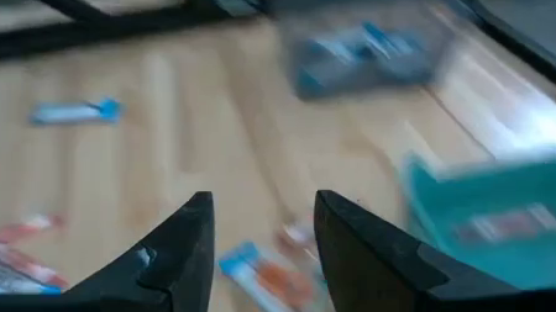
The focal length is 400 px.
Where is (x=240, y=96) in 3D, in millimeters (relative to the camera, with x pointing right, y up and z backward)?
(-45, 69, -467)

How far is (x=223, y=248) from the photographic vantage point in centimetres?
32.6

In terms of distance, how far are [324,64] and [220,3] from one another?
0.769 ft

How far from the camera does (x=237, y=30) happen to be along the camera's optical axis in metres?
0.576

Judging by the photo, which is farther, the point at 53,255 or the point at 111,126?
the point at 111,126

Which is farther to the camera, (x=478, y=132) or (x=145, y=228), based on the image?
(x=478, y=132)

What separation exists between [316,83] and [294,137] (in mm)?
70

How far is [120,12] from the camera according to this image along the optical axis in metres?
0.571

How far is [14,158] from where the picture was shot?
0.395 m

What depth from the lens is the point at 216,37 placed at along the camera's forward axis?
1.848 feet

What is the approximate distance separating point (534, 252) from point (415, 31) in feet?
0.989

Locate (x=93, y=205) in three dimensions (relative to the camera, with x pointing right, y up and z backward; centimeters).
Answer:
(-16.9, -4.5, -35.4)

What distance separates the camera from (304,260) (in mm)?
319

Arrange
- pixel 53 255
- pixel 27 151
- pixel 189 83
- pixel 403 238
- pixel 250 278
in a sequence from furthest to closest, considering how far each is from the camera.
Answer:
pixel 189 83, pixel 27 151, pixel 53 255, pixel 250 278, pixel 403 238

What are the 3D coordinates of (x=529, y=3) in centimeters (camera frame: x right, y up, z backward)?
(142.8, 87.7, -241.2)

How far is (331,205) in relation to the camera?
0.098m

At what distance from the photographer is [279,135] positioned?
421 millimetres

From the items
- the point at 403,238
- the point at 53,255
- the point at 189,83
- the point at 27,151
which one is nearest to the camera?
the point at 403,238

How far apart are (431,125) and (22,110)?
46.3cm

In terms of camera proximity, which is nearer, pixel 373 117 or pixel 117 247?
pixel 117 247

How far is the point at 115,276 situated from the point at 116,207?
317mm

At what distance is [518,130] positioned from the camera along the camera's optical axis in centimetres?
42.6

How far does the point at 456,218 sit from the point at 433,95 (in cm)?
17.6
